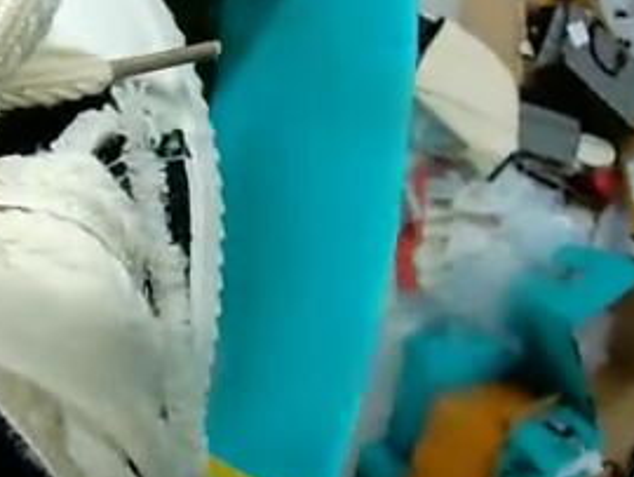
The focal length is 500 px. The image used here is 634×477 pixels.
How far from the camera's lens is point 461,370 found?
1.245m

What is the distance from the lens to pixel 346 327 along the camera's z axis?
0.148 metres

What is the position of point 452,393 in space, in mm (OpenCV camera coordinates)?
(373, 390, 1238)

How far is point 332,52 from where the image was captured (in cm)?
15.8

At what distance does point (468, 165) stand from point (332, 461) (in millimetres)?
1115

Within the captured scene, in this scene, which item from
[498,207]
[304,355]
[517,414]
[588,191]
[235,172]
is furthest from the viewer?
[588,191]

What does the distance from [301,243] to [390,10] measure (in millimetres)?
81

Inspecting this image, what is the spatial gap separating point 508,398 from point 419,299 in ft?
1.215

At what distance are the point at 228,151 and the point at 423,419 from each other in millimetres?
1181

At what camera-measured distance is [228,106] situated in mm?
213

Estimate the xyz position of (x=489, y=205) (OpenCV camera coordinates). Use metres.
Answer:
(0.444, -0.086, 1.210)

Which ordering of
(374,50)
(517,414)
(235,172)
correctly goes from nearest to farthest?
(374,50) → (235,172) → (517,414)

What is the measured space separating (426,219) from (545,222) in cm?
44.9

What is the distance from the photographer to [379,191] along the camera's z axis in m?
0.140

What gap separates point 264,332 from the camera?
18.3cm

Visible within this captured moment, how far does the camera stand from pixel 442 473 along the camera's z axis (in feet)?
3.721

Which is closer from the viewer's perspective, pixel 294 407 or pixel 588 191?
pixel 294 407

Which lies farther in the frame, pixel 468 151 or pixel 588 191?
pixel 588 191

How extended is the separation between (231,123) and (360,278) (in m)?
0.102

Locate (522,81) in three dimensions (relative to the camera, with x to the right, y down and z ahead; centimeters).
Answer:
(62.6, -45.1, 132.4)

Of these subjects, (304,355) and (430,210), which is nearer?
(304,355)

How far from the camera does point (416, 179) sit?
44.97 inches

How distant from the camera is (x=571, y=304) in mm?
1071
